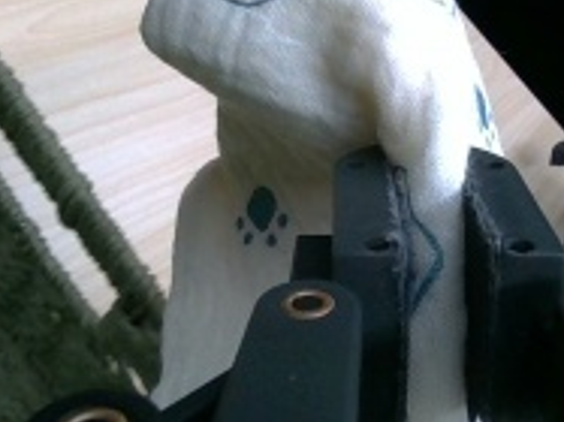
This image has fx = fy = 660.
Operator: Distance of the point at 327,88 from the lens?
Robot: Around 9.9 cm
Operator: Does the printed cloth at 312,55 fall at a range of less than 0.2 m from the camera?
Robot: Yes
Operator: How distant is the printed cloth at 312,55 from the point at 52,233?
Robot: Around 24.5 cm
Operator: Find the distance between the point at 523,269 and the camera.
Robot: Around 7.0 cm
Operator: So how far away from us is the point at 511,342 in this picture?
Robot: Around 7.3 cm
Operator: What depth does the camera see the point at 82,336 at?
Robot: Around 24.0 cm
